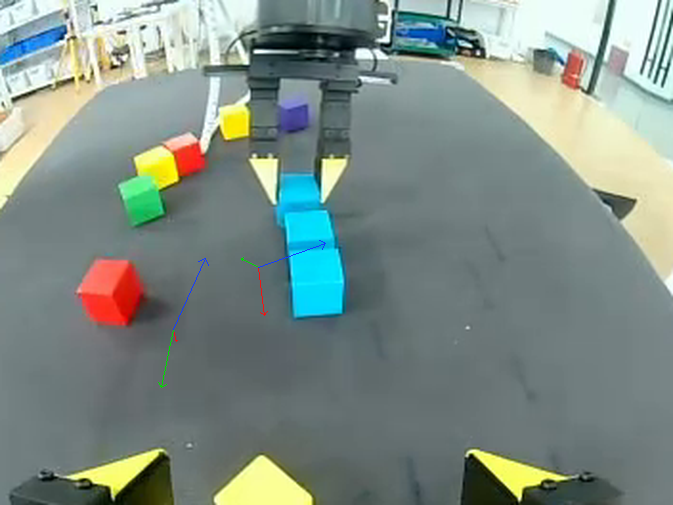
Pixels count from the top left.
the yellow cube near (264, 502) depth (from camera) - 13.5 cm
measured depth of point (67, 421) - 18.2 cm
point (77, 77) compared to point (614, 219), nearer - Point (614, 219)
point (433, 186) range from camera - 36.3 cm
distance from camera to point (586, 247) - 31.2 cm
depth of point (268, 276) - 27.2 cm
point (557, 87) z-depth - 349.2 cm
